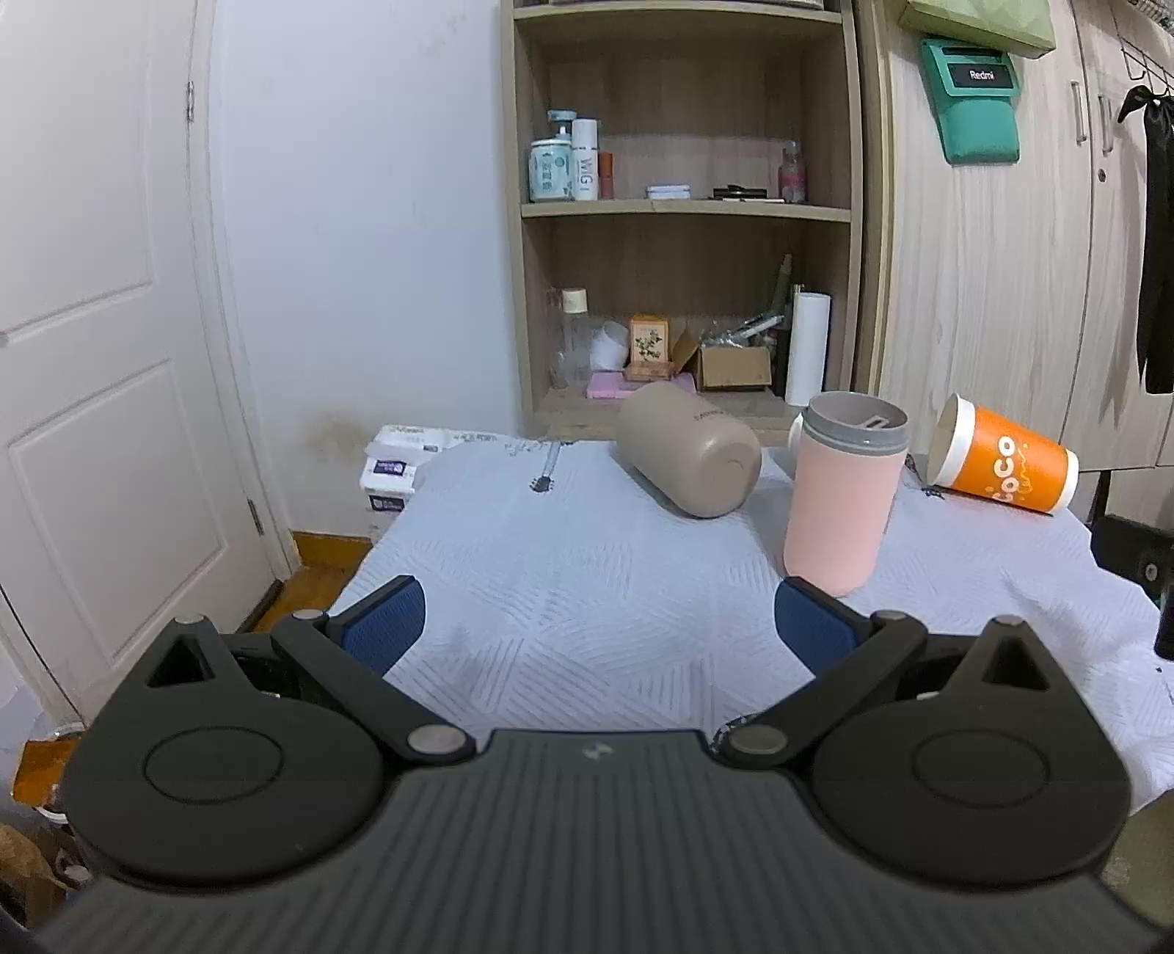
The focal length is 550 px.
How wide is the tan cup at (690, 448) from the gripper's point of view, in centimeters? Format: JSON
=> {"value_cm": 7.2}
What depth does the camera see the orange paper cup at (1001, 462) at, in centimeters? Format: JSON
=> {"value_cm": 35.4}
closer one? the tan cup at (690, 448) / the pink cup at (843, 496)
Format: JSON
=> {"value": "pink cup"}
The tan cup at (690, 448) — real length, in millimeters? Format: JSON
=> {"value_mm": 121}
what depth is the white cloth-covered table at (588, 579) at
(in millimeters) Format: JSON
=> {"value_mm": 334}
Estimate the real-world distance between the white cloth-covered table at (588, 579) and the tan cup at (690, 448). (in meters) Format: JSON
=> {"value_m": 0.110}
